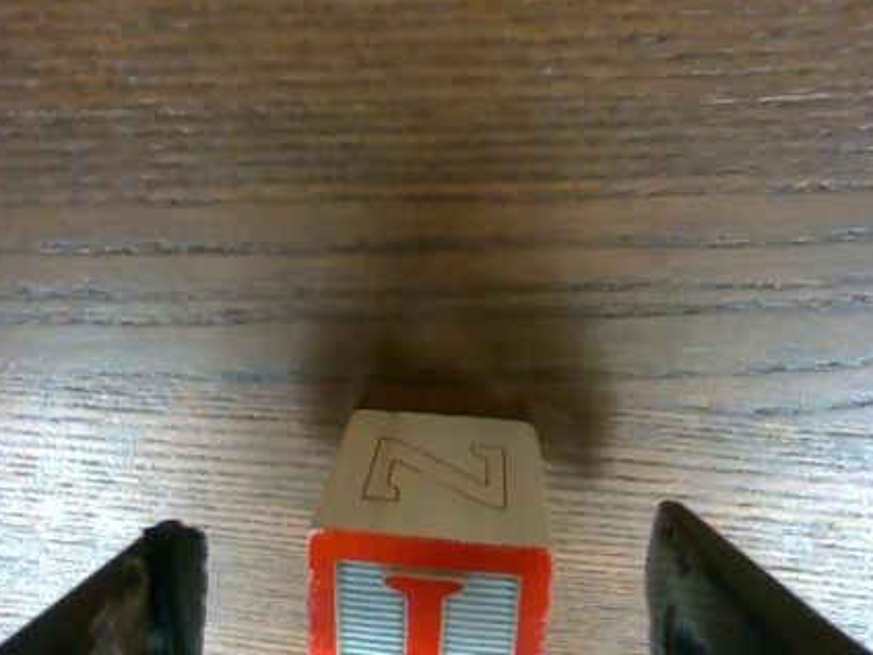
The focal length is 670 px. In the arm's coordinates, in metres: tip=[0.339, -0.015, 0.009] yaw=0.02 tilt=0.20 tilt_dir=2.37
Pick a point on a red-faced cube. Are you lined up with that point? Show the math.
Red-faced cube: at (432, 565)
Where the gripper would land: (396, 554)
Error right in the image ≈ 0.006 m
Error up in the image ≈ 0.010 m
Image right, in the arm's axes = (cos(yaw), sin(yaw)) = (cos(0.02), sin(0.02)) = (1.000, 0.020)
Image up, in the arm's axes = (-sin(yaw), cos(yaw)) = (-0.020, 1.000)
Move = error right · image right + error up · image up = 0.006 · (1.000, 0.020) + 0.010 · (-0.020, 1.000) = (0.006, 0.010) m
Target = tip + move = (0.339, -0.015) + (0.006, 0.010) = (0.345, -0.005) m
Distance to move = √(0.006² + 0.010²) = 0.012 m
Lined up (within 0.02 m)? 0.012 < 0.02, so yes
